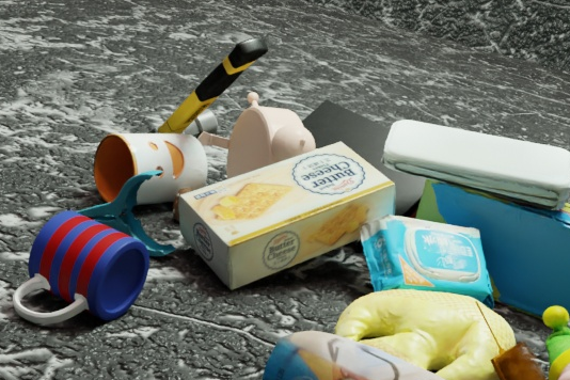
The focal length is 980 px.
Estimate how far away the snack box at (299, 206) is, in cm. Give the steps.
Opposite edges: (188, 245), (386, 176)
Actual size: about 22.0 cm
Apparent size = sqrt((386 - 188)^2 + (245 - 176)^2) = 210 px
Depth = focal length * actual size / apparent size = 980 * 22.0 / 210 = 102.7 cm
